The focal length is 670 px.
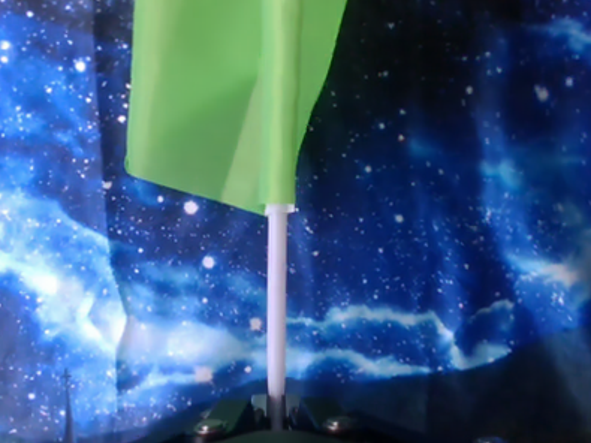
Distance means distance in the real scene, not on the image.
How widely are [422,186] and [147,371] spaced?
222mm

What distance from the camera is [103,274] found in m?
0.45

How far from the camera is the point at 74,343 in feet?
1.50

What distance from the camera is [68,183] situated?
44.9 cm

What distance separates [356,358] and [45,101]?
267mm

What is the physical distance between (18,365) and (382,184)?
274 millimetres

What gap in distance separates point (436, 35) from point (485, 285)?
0.16 metres

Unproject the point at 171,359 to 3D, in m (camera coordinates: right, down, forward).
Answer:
(-0.084, 0.093, 0.455)

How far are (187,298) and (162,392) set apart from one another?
0.07 meters

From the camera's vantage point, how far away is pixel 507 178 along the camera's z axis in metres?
0.43

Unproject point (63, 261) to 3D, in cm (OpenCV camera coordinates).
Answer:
(-15.6, 2.7, 45.3)

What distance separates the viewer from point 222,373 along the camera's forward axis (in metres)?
0.45

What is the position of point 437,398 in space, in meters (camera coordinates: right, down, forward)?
(0.094, 0.117, 0.449)

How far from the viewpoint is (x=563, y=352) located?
0.44 metres

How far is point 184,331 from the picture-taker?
453 millimetres

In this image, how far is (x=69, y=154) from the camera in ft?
1.47

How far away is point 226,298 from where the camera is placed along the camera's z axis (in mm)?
450

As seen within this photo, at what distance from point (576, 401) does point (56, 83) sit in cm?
39.9
